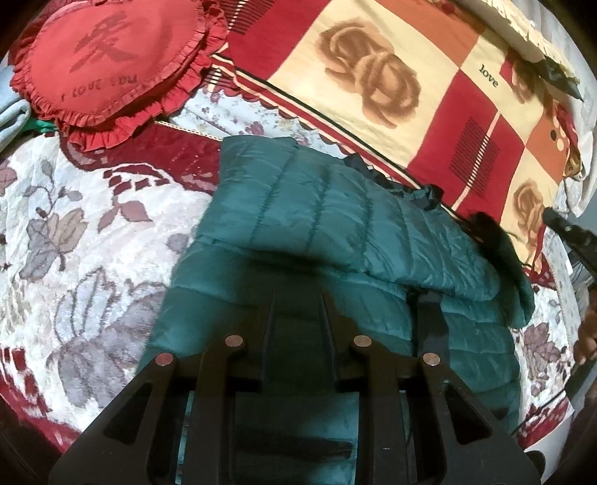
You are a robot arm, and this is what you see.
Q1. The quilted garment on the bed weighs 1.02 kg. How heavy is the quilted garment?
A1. 1.02 kg

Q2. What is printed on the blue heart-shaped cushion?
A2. The heart-shaped cushion is red, not blue, and it has a Chinese character with English words below it.

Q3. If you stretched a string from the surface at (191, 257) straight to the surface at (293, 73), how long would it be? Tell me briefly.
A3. Around 32 cm.

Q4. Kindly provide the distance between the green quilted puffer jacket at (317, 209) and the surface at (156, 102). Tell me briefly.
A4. Best guess: 34 cm.

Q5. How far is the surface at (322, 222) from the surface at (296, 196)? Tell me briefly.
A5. About 4 cm.

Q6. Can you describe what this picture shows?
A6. A dark green quilted garment lies on a floral bed near a red heart-shaped cushion and a rose-patterned fabric, with black gripper jaws in the foreground.

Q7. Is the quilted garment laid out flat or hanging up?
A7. Laid out flat

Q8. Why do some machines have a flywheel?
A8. A flywheel stores rotational energy and helps keep a machine's speed steady.

